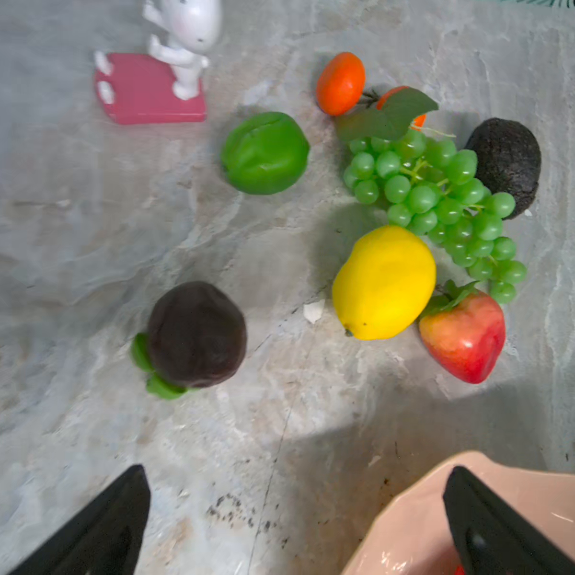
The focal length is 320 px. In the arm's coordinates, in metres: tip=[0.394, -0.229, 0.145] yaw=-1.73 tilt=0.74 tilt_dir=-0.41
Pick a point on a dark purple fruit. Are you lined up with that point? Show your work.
Dark purple fruit: at (196, 333)
Spot straight below the gripper: (249, 425)
Offset right in the image: about -0.035 m
Offset up in the image: about 0.050 m
Image right, in the arm's axes = (cos(yaw), sin(yaw)) = (cos(-1.73), sin(-1.73)) = (-0.159, -0.987)
Image up, in the arm's axes = (-sin(yaw), cos(yaw)) = (0.987, -0.159)
Move = offset right * image right + offset up * image up = -0.035 * (-0.159, -0.987) + 0.050 * (0.987, -0.159) = (0.055, 0.027) m
Goal = tip + move = (0.394, -0.229) + (0.055, 0.027) = (0.449, -0.202) m
Length of the move = sqrt(0.055^2 + 0.027^2) = 0.061 m
Lined up (within 0.02 m)? 0.061 >= 0.02, so no
